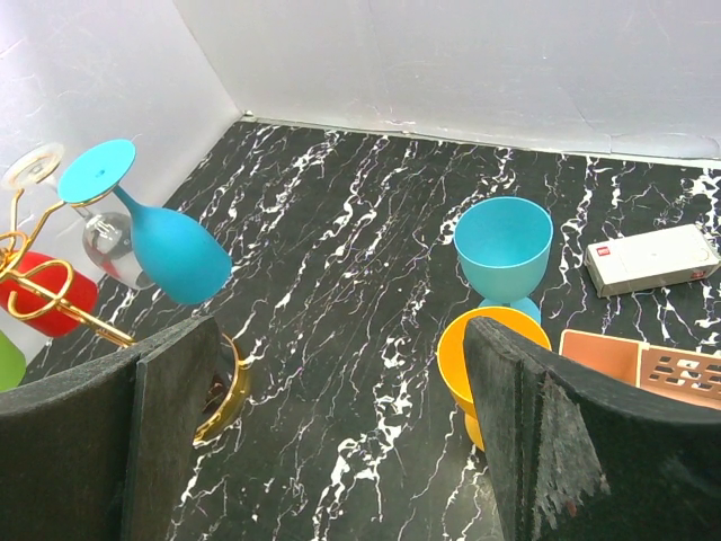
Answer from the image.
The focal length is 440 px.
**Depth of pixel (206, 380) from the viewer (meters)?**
~0.141m

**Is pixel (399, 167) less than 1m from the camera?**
Yes

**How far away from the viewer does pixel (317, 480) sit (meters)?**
~0.480m

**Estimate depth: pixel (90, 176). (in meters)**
~0.382m

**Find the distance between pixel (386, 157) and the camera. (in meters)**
~0.748m

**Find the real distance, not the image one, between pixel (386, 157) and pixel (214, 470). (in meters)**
~0.532m

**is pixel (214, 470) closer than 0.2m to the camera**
No

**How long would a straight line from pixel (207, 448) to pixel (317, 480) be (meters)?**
~0.153m

